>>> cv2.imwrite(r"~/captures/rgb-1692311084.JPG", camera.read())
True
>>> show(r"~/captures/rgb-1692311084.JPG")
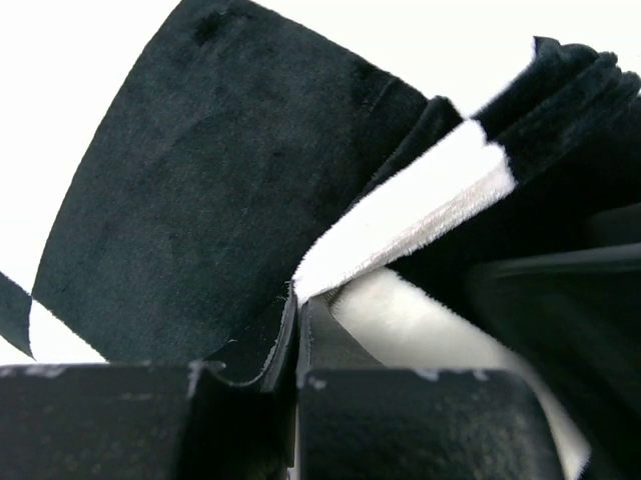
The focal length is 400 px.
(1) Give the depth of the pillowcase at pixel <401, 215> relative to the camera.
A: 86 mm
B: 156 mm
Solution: B: 156 mm
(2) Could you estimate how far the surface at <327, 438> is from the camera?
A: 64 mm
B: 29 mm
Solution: B: 29 mm
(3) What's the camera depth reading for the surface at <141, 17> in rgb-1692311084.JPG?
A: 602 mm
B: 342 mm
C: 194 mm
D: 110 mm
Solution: C: 194 mm
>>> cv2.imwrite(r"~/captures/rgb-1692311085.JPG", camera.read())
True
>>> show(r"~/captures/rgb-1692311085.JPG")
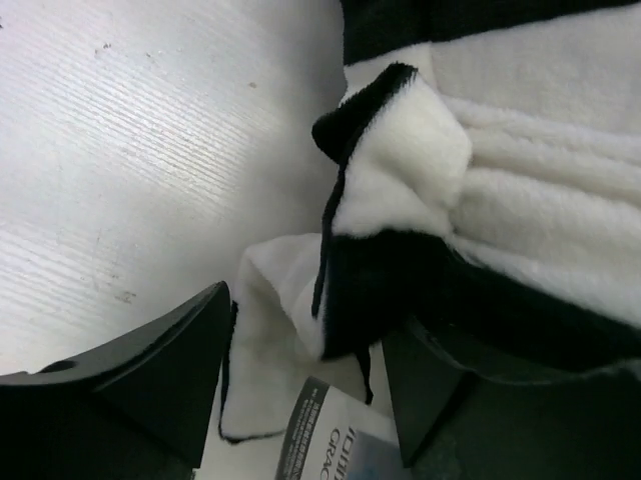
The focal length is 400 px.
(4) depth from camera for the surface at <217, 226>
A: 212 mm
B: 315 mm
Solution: A: 212 mm
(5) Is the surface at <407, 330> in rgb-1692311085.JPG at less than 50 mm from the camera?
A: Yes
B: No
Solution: B: No
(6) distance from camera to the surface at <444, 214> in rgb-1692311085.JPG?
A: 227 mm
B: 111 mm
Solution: B: 111 mm
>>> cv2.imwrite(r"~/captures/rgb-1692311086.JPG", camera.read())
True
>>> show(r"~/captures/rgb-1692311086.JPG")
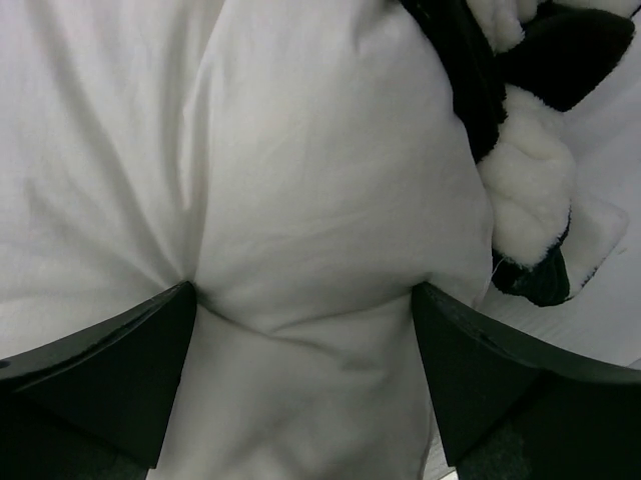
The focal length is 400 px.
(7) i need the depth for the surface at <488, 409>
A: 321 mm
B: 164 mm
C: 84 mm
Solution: C: 84 mm
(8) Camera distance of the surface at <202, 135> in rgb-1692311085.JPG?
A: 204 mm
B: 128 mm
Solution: A: 204 mm
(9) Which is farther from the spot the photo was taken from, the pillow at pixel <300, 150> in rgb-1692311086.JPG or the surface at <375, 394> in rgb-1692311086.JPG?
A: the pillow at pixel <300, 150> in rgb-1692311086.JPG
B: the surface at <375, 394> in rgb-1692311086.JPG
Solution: B: the surface at <375, 394> in rgb-1692311086.JPG
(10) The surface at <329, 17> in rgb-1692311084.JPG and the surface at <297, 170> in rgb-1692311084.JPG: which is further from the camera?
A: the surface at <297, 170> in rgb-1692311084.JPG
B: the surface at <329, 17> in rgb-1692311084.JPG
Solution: B: the surface at <329, 17> in rgb-1692311084.JPG
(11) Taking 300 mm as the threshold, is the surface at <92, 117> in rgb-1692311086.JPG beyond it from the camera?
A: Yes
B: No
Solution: B: No
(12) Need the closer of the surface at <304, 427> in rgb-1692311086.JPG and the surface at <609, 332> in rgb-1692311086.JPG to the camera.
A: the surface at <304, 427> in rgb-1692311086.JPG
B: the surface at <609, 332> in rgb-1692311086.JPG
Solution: A: the surface at <304, 427> in rgb-1692311086.JPG
